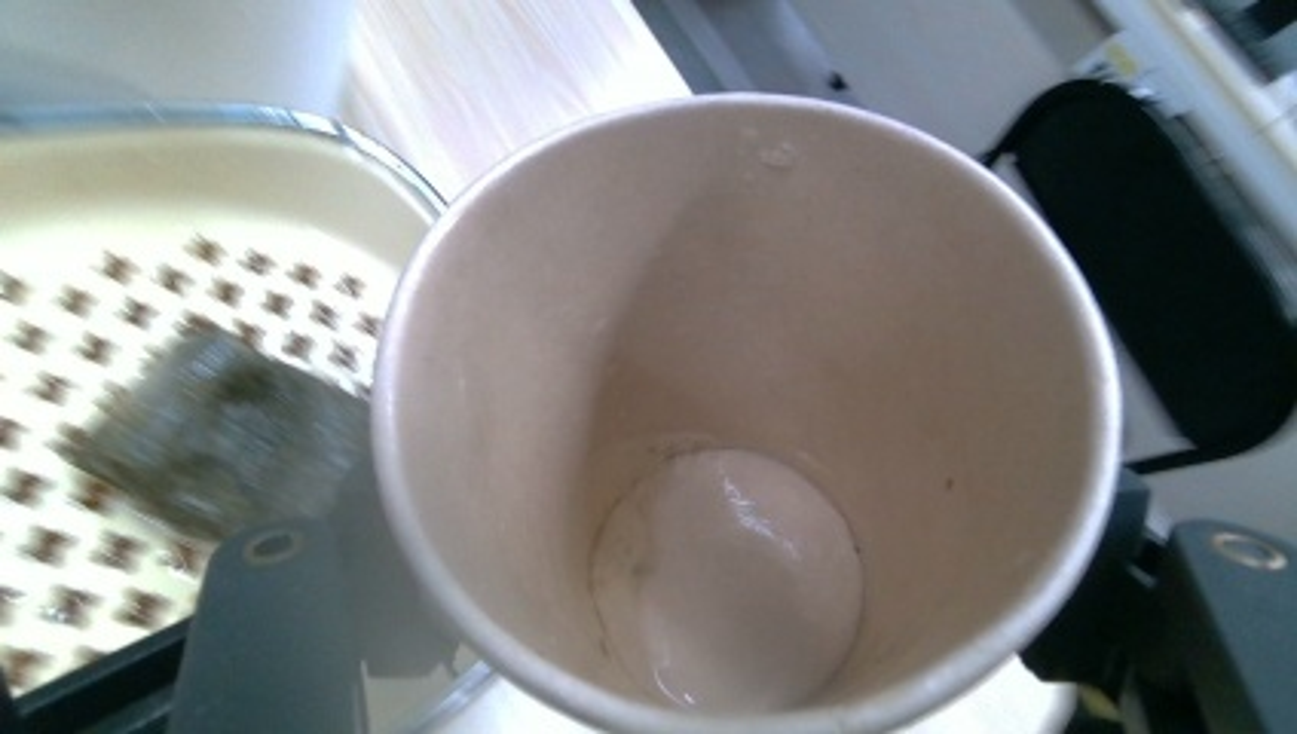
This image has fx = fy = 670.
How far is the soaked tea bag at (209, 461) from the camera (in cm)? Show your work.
True size ≈ 3.9 cm
Edge pixels: (173, 527), (266, 359)
Size in pixels = sqrt((266 - 173)^2 + (527 - 359)^2) = 192 px
Distance = focal length * true size / size in pixels = 670 * 3.9 / 192 = 13.6 cm
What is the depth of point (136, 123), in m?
0.144
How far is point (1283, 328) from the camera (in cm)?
65.7
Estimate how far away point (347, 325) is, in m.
0.172
